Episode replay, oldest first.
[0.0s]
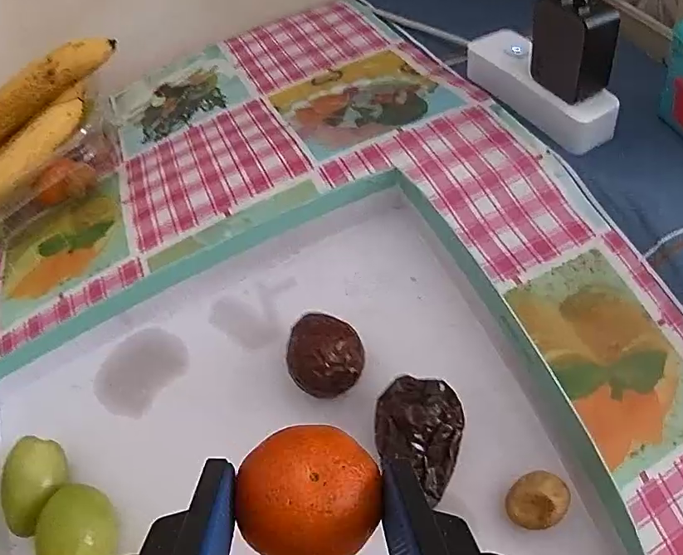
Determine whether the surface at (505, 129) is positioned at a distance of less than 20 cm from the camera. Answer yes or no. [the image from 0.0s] No
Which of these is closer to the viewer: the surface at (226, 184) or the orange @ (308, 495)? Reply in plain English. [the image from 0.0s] The orange @ (308, 495), it seems.
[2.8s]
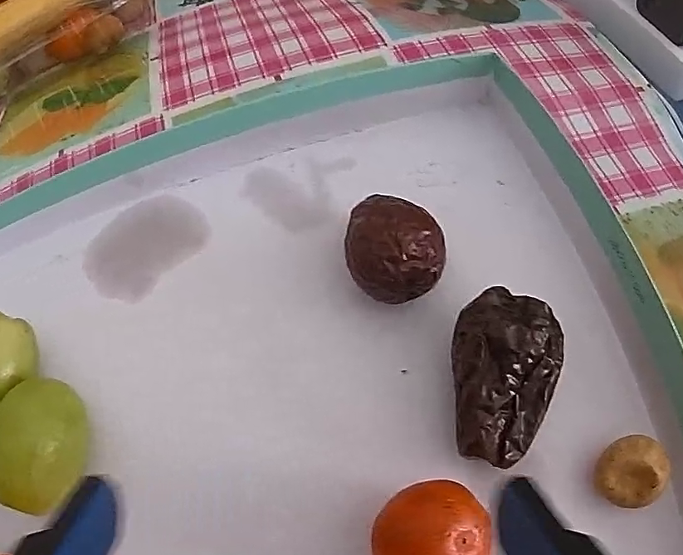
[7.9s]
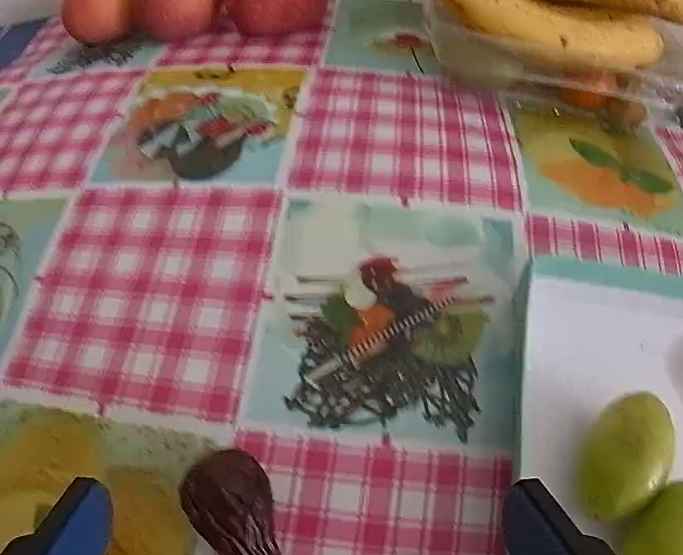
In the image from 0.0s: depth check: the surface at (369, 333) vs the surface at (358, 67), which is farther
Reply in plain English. The surface at (358, 67) is deeper.
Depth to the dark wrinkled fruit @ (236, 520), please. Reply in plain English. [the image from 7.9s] Somewhere near 14.7 cm.
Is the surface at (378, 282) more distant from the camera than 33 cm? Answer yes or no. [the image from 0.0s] No
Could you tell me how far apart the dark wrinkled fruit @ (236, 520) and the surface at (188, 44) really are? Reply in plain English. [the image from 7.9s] Approximately 34.4 cm.
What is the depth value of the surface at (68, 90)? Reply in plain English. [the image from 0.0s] 33.7 cm or so.
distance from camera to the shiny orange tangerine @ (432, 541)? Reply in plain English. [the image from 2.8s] Close to 11.9 cm.
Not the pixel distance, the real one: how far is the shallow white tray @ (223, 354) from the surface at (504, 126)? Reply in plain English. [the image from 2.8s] Roughly 15.8 cm.
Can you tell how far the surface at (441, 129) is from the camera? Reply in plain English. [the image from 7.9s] Its depth is about 28.0 cm.
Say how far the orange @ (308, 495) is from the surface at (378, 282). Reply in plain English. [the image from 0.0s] roughly 17.0 cm
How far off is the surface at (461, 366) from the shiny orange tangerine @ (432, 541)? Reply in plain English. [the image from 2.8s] Somewhere around 5.2 cm.
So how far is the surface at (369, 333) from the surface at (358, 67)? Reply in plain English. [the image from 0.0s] approx 24.2 cm
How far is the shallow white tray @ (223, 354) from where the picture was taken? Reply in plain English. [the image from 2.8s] It's about 17.9 cm away.
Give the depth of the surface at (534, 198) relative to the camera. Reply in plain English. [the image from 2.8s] Roughly 20.2 cm from the viewpoint.
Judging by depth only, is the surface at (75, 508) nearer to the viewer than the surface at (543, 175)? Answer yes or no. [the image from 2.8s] Yes
